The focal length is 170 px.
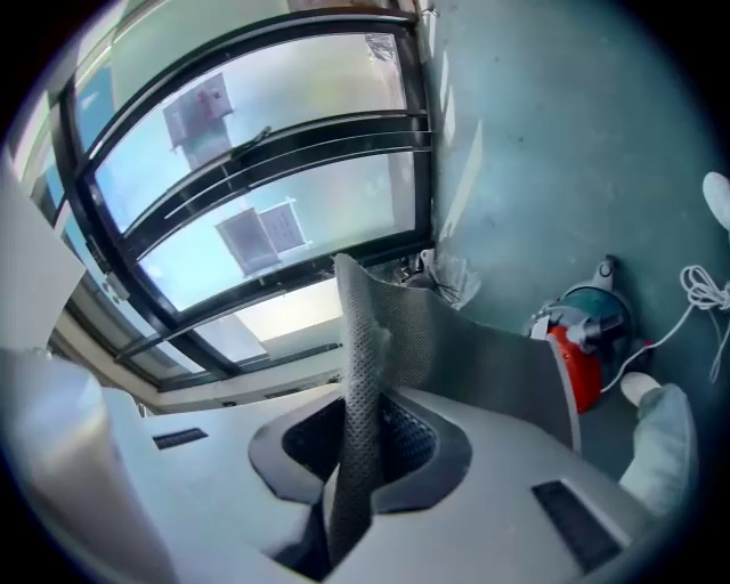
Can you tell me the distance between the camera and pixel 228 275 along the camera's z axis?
852mm

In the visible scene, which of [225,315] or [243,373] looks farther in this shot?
[243,373]

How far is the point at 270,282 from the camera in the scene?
95.9cm

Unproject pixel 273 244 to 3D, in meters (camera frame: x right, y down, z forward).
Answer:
(-0.508, -0.273, 0.864)

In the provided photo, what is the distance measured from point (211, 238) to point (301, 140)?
665 millimetres

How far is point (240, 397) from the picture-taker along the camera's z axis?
44.64 inches

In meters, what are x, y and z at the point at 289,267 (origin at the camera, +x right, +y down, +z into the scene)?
(-0.447, -0.157, 0.951)

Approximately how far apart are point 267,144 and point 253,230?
42.8cm

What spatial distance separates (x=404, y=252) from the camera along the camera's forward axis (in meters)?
1.079

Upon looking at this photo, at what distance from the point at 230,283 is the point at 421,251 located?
3.987 feet

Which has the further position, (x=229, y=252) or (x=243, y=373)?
(x=243, y=373)

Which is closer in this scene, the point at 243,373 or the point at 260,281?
the point at 260,281

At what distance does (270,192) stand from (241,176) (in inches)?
6.29

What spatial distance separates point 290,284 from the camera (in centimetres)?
98.7

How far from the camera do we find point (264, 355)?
1277 mm

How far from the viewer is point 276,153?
594 millimetres

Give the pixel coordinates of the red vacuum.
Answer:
(575, 358)

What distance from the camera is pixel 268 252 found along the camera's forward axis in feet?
2.881

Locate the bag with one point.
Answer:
[358, 399]
